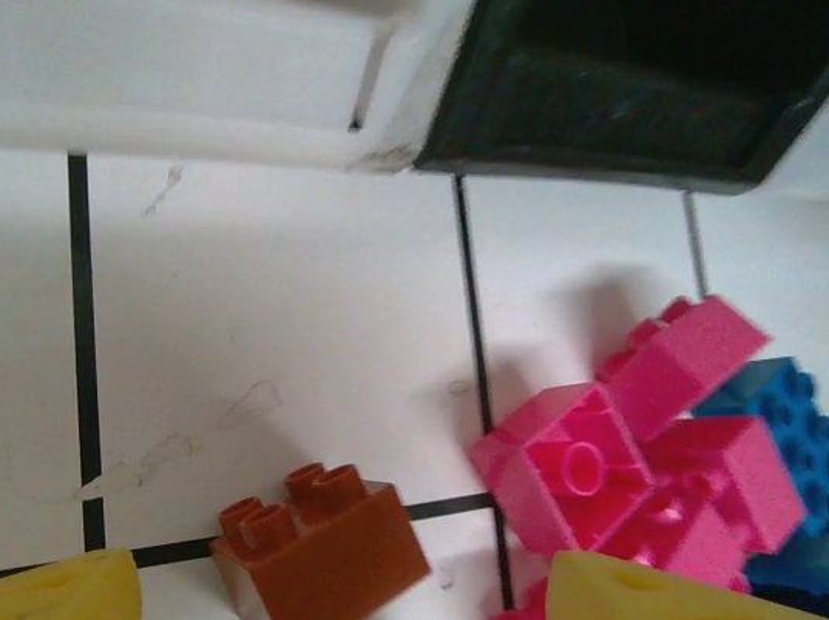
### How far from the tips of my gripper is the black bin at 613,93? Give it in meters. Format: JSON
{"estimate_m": 0.12}

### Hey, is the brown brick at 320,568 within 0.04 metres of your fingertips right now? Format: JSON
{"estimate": true}

